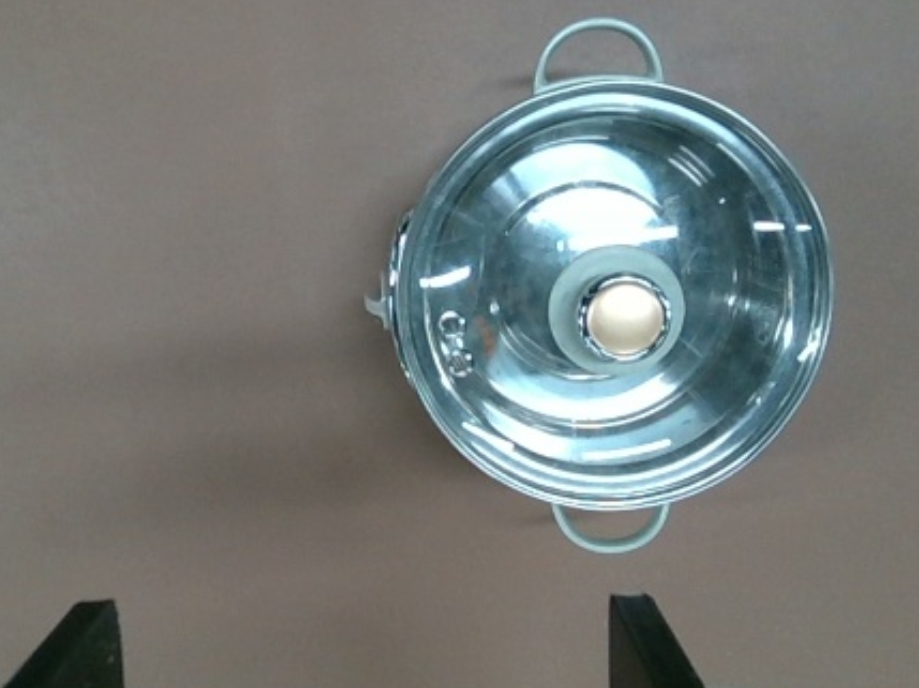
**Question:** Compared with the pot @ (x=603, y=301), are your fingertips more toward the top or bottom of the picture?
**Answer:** bottom

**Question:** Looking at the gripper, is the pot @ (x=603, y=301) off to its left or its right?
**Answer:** right

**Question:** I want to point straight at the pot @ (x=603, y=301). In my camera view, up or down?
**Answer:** up

